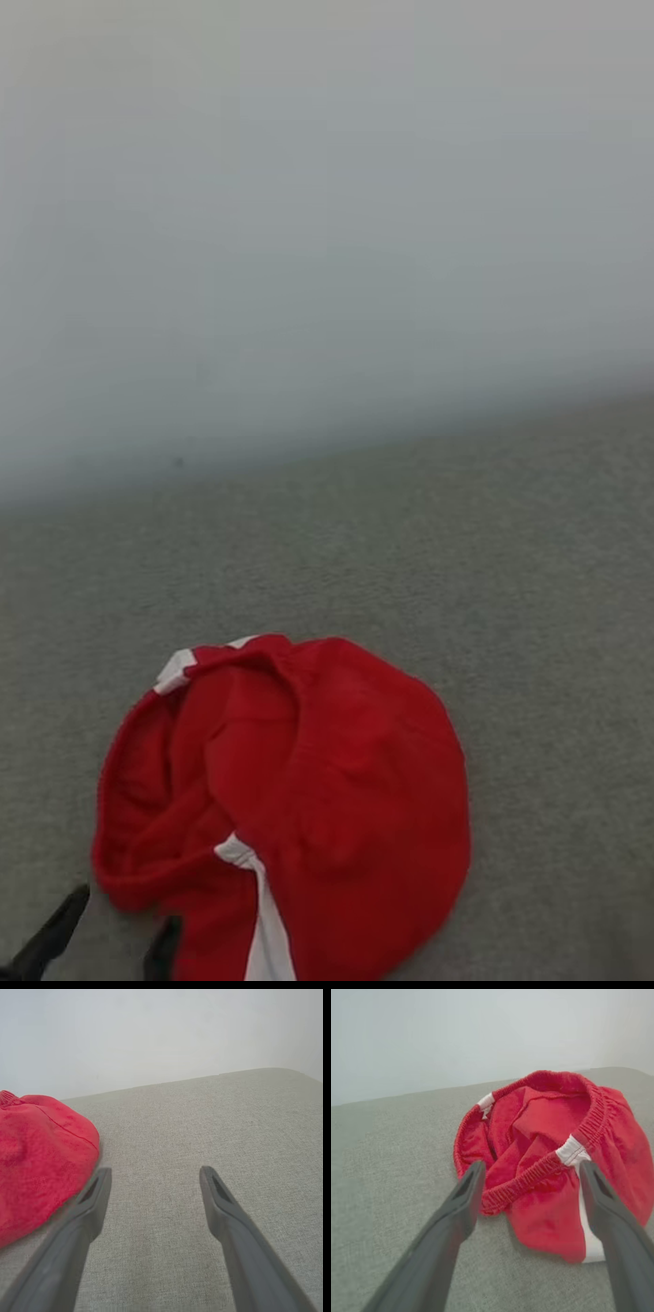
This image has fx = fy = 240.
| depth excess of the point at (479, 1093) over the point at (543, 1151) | 23 cm |
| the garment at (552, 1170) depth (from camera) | 17 cm |
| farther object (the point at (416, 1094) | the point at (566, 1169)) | The point at (416, 1094) |
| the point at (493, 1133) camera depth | 24 cm |
